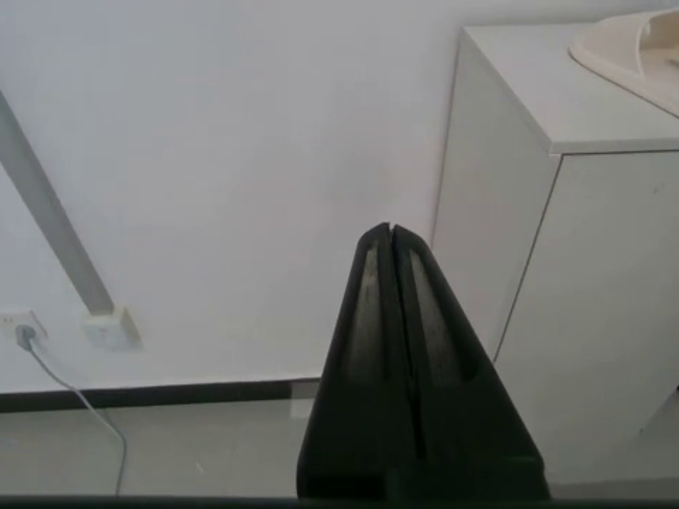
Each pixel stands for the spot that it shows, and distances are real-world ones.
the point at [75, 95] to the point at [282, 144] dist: 0.257 m
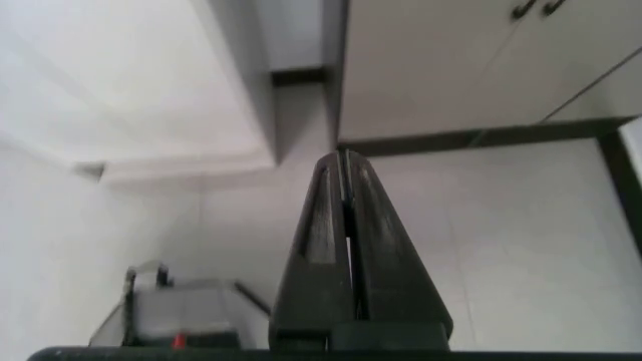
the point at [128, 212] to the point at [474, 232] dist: 0.981 m
